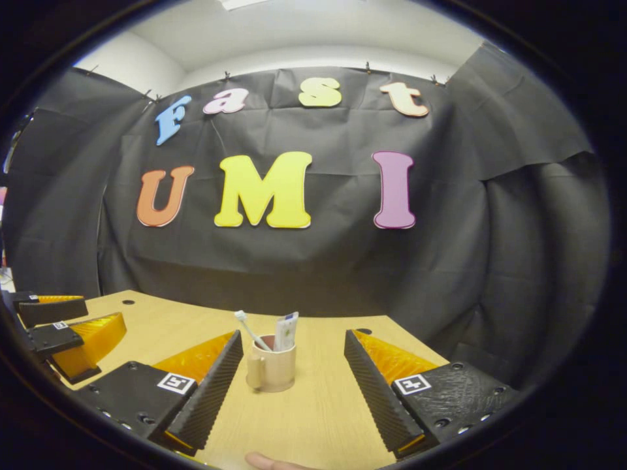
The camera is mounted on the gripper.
the spot at 158,230 depth estimate (cm): 73
the spot at 223,210 distance from viewpoint (cm): 73
the spot at 170,324 depth estimate (cm): 47
closer to viewer the spot at 368,167 vs the spot at 170,139: spot at 368,167
the spot at 185,208 → the spot at 364,207 length (cm): 70
point-to-point distance the spot at 158,230–the spot at 170,139 (cm): 56
